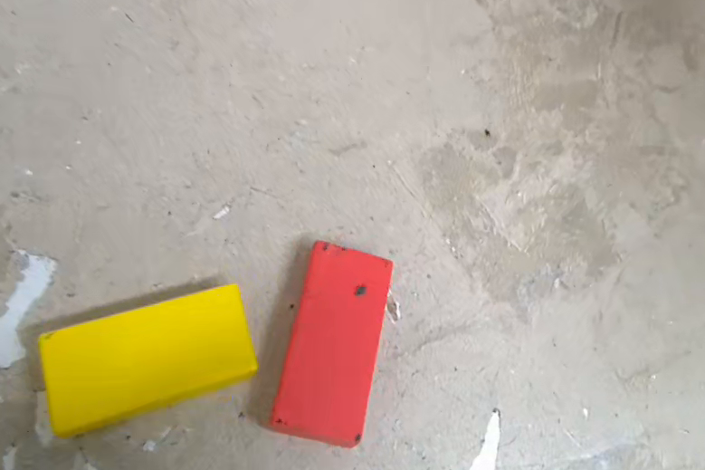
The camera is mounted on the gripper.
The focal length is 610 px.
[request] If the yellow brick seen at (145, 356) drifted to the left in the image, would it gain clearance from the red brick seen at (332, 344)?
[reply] yes
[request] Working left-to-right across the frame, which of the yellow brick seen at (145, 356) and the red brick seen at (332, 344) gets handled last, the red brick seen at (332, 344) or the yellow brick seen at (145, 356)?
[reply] the red brick
